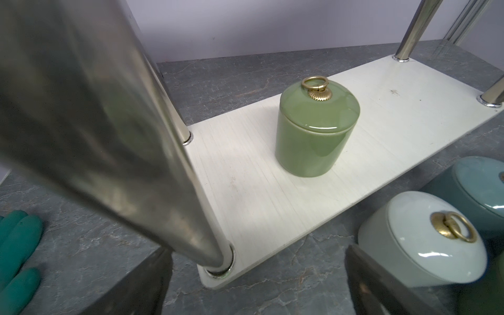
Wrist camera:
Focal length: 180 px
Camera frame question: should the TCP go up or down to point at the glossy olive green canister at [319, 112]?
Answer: up
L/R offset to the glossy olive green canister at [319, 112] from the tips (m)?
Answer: right by 0.057 m
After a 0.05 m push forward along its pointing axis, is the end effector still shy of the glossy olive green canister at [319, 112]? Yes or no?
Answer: yes
